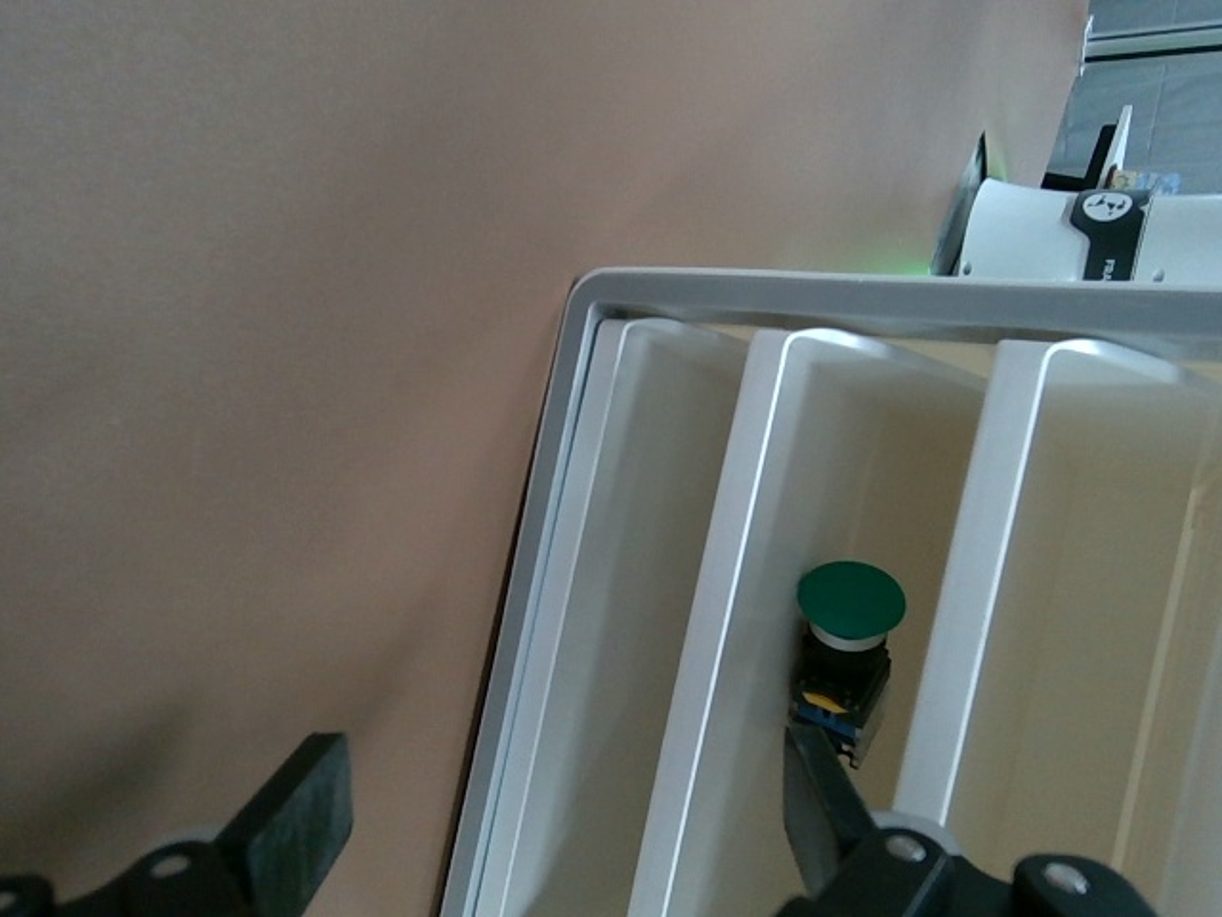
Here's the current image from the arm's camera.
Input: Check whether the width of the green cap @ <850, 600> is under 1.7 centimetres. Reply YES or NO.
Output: NO
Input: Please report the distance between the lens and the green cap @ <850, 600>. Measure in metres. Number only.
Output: 0.268
